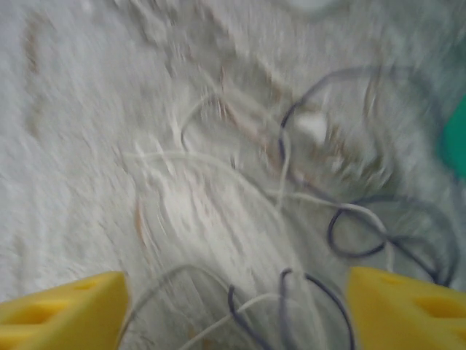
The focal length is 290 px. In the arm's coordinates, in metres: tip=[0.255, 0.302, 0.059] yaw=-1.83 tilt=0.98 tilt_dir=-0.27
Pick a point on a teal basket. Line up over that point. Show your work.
Teal basket: at (452, 147)
Going straight down, the gripper lands at: (236, 299)
Error right in the image ≈ 0.111 m
Error up in the image ≈ 0.067 m
Image right, in the arm's axes = (cos(yaw), sin(yaw)) = (cos(-1.83), sin(-1.83)) = (-0.256, -0.967)
Image up, in the arm's axes = (-sin(yaw), cos(yaw)) = (0.967, -0.256)
Move = error right × image right + error up × image up = 0.111 × (-0.256, -0.967) + 0.067 × (0.967, -0.256) = (0.036, -0.124) m
Goal = tip + move = (0.255, 0.302) + (0.036, -0.124) = (0.291, 0.178) m
Distance to move = √(0.036² + (-0.124)²) = 0.129 m
Already lined up (within 0.02 m)? 0.129 ≥ 0.02, so no
